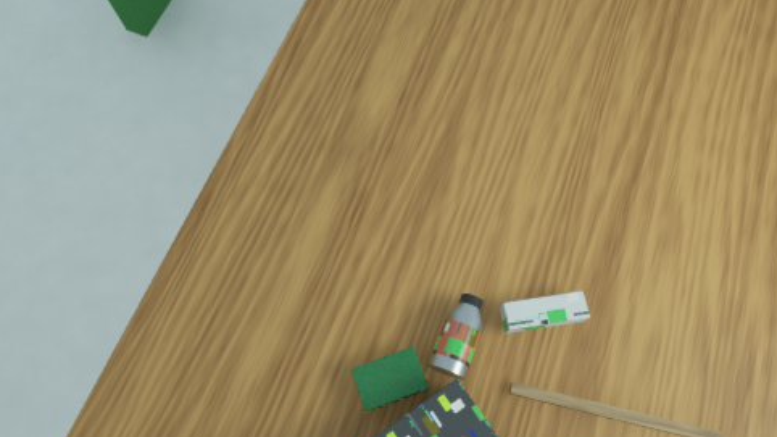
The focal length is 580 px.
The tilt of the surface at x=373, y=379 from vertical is 90 deg.
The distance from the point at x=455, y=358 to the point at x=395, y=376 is 78 mm.
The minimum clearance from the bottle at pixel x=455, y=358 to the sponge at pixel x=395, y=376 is 9 mm.
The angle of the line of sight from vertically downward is 22 deg.
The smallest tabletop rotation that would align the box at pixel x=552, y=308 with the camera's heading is 80 deg.
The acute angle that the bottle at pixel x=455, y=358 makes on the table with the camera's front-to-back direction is 21 deg.
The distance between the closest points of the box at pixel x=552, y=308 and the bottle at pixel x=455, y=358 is 26 mm.
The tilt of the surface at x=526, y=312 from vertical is 90 deg.
